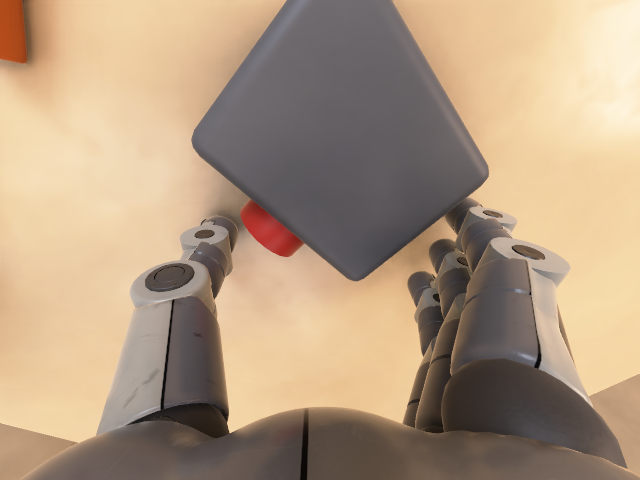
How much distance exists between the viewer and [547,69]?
13.9 cm

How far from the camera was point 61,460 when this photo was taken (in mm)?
33

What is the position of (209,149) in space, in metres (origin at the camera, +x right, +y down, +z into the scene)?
(-0.044, -0.036, 0.091)

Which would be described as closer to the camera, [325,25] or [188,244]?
[325,25]

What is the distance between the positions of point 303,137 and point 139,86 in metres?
0.110

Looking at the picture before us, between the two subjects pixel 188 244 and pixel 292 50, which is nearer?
pixel 292 50

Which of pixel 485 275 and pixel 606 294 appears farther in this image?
pixel 606 294

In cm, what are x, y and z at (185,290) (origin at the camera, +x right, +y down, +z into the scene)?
(-5.3, 2.0, 9.0)

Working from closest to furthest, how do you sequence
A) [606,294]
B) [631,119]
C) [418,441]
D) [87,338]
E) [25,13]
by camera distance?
[418,441] < [25,13] < [631,119] < [87,338] < [606,294]

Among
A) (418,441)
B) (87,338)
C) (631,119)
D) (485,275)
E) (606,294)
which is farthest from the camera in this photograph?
(606,294)

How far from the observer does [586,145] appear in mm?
163

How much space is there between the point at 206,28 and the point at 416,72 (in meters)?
0.111

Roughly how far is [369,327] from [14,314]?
0.308 m

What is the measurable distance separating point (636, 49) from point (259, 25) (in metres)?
0.223

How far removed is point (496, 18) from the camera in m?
0.126

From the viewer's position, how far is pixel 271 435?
0.099 ft

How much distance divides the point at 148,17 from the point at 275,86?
96 millimetres

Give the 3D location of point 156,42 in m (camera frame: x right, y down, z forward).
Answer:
(-0.086, -0.103, 0.120)

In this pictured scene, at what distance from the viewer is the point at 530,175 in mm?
170

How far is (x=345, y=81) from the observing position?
0.275 feet

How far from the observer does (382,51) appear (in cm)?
8.1

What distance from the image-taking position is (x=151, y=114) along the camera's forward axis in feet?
0.441

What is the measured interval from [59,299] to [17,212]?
0.076m
